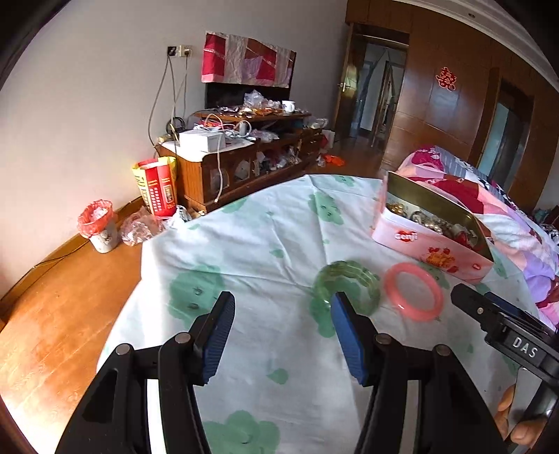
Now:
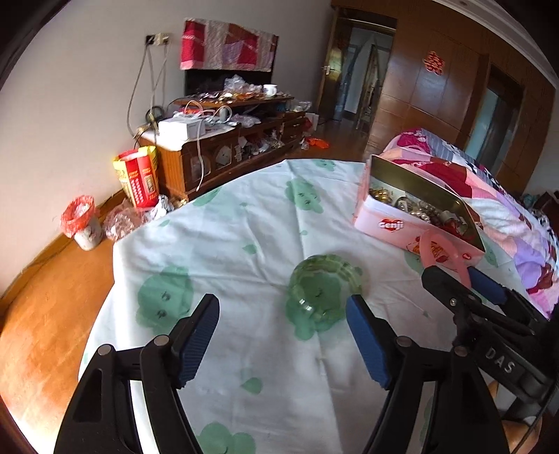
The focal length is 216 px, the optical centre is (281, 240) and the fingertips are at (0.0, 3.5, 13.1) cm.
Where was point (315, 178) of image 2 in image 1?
[335, 192]
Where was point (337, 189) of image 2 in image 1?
[356, 203]
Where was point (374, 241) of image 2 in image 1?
[390, 251]
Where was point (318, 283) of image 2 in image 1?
[339, 287]
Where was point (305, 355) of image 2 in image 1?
[329, 350]
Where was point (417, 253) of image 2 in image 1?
[430, 264]
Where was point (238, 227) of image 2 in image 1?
[265, 234]
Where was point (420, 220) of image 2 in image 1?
[433, 231]
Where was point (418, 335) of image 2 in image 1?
[431, 337]
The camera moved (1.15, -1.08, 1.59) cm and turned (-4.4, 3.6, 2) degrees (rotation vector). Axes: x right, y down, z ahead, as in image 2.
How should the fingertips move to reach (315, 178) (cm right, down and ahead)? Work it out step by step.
Match in image 1: (335, 192)
Lens distortion: small
With the camera's turn undone = (335, 192) rotated by (4.4, -3.6, -2) degrees = (320, 173)
Parallax in x = 320 - 315 = 5 px, too small to triangulate
Depth by eye: about 30.4 cm
Right of the camera: about 4.9 cm
Down from the camera: about -9.1 cm
Offset = (right, down, depth) - fingertips = (4.9, -9.1, 30.4) - (0.0, 3.5, 13.1) = (4.9, -12.6, 17.3) cm
Between the fingers? no
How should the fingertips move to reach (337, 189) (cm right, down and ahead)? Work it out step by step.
Match in image 1: (356, 203)
Lens distortion: small
With the camera's turn undone = (356, 203) rotated by (4.4, -3.6, -2) degrees = (341, 184)
Parallax in y = 184 - 189 = -5 px, too small to triangulate
Depth by eye: about 29.6 cm
Right of the camera: about 7.9 cm
Down from the camera: about -7.4 cm
Offset = (right, down, depth) - fingertips = (7.9, -7.4, 29.6) - (0.0, 3.5, 13.1) = (7.9, -10.9, 16.5) cm
Between the fingers? no
